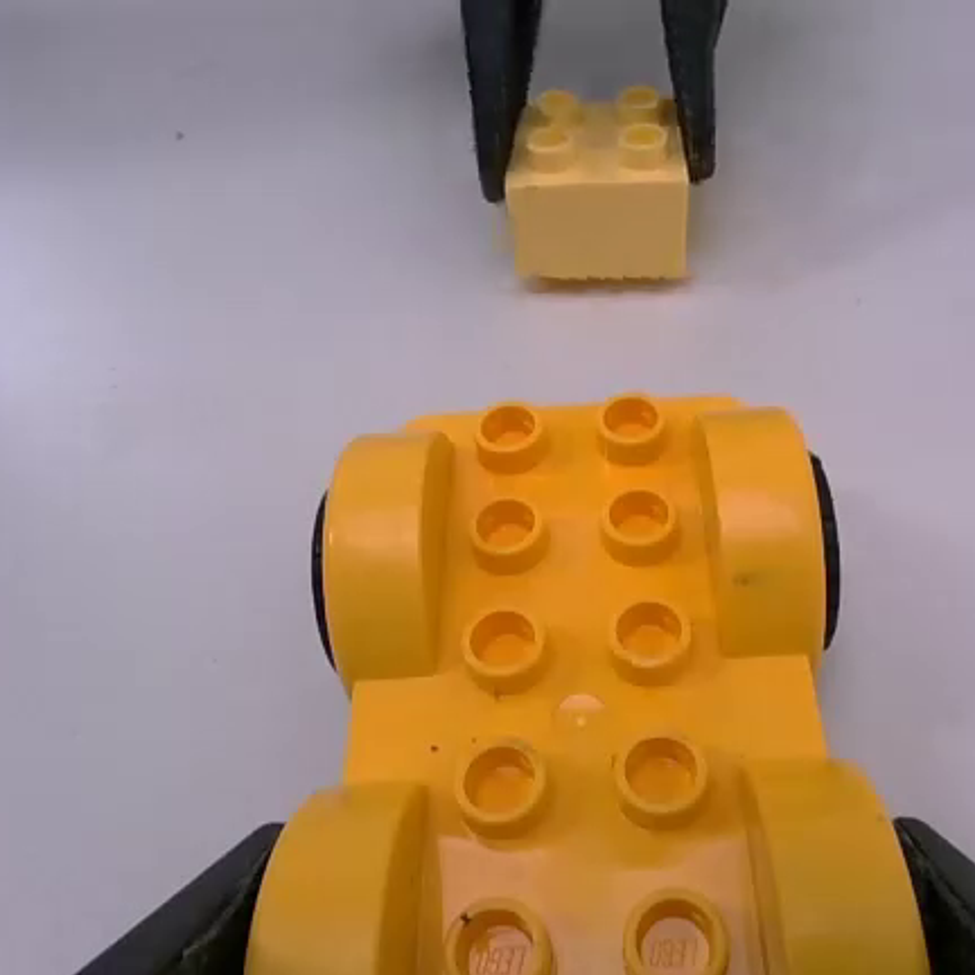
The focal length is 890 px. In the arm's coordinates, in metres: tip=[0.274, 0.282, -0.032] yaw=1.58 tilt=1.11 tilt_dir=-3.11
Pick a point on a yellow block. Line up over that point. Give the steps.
Yellow block: at (599, 170)
Going straight down, the gripper lands at: (596, 876)
Offset right in the picture ~ 0.001 m
Offset up in the picture ~ 0.125 m
Picture right, in the arm's axes = (cos(yaw), sin(yaw)) = (cos(1.58), sin(1.58)) = (-0.009, 1.000)
Picture up, in the arm's axes = (-sin(yaw), cos(yaw)) = (-1.000, -0.009)
Move = offset right * picture right + offset up * picture up = 0.001 * (-0.009, 1.000) + 0.125 * (-1.000, -0.009) = (-0.125, 0.000) m
Target = tip + move = (0.274, 0.282) + (-0.125, 0.000) = (0.149, 0.282) m
Distance to move = sqrt((-0.125)**2 + 0.000**2) = 0.125 m
Lined up before the move (within 0.02 m)? 0.125 >= 0.02, so no
